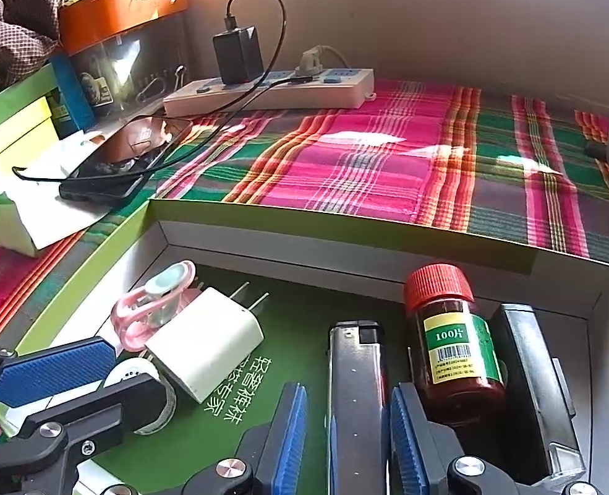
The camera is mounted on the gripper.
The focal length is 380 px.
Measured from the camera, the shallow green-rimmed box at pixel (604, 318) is 0.12 meters away.
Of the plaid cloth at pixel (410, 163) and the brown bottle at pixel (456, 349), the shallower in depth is the brown bottle.
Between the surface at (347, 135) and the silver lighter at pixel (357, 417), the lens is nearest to the silver lighter at pixel (357, 417).
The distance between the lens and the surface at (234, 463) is 0.07 meters.
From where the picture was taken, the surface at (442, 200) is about 0.22 meters away.
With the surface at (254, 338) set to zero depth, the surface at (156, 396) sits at -0.03 meters.
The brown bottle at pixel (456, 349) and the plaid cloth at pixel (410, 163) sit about 0.18 meters from each other.
